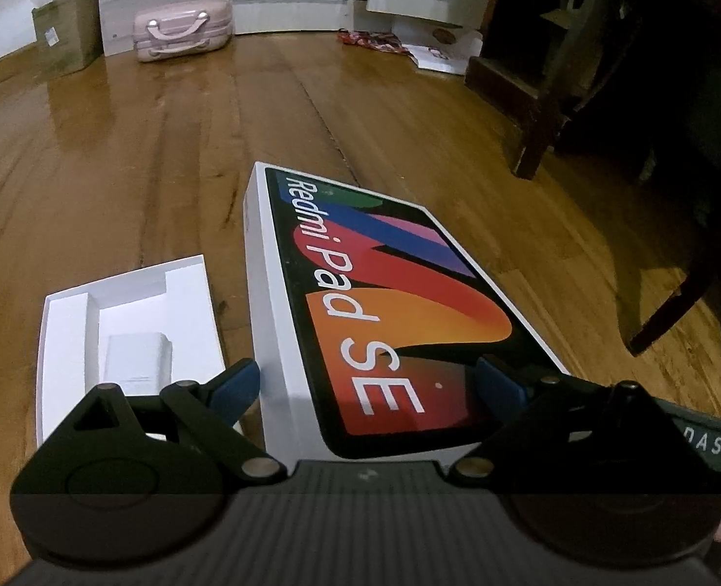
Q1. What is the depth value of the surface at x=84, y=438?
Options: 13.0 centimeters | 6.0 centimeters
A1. 6.0 centimeters

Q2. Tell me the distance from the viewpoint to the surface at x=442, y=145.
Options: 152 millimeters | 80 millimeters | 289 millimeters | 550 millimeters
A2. 550 millimeters

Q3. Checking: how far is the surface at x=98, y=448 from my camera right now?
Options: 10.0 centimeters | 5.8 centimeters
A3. 5.8 centimeters

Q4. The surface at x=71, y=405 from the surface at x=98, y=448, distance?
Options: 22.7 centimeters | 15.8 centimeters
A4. 22.7 centimeters

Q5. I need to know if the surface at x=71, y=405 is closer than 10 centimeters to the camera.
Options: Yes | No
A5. No

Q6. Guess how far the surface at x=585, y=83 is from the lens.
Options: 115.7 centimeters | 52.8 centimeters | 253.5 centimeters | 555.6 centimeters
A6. 52.8 centimeters

